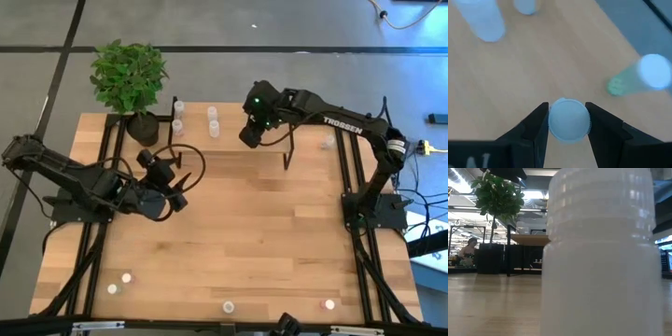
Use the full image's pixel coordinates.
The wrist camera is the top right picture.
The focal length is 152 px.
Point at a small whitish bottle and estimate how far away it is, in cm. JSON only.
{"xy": [569, 120], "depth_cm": 9.0}
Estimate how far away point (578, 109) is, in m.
0.092
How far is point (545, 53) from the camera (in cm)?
17.2
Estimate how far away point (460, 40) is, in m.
0.168
